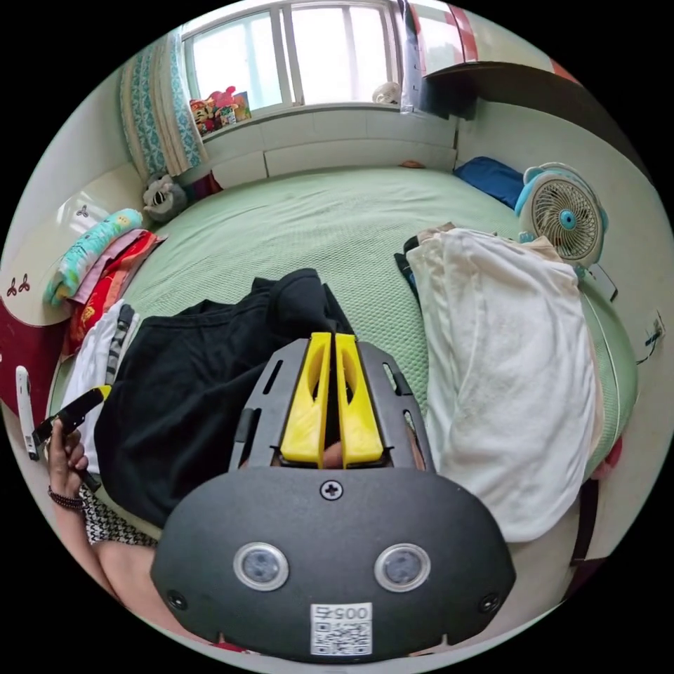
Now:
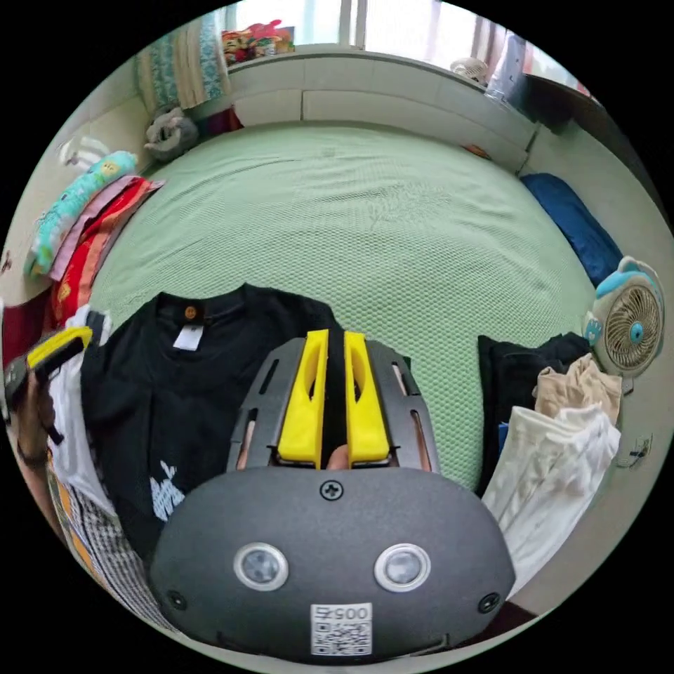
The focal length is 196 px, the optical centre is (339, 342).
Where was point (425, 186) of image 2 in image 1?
[358, 199]
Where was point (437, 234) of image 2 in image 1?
[364, 220]
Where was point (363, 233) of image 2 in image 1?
[313, 231]
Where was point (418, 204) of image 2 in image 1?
[352, 210]
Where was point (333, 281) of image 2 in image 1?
[295, 254]
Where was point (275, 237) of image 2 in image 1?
[258, 245]
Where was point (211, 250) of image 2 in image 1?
[217, 260]
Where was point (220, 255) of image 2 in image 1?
[223, 260]
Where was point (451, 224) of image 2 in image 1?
[375, 213]
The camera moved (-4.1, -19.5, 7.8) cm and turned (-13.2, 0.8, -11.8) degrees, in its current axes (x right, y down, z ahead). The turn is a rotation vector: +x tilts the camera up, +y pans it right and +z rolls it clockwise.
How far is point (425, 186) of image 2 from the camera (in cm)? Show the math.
In image 1: (358, 199)
Lens distortion: too large to triangulate
Depth by eye: about 36.3 cm
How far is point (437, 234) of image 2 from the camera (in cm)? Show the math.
In image 1: (364, 220)
Lens distortion: too large to triangulate
Depth by eye: about 28.4 cm
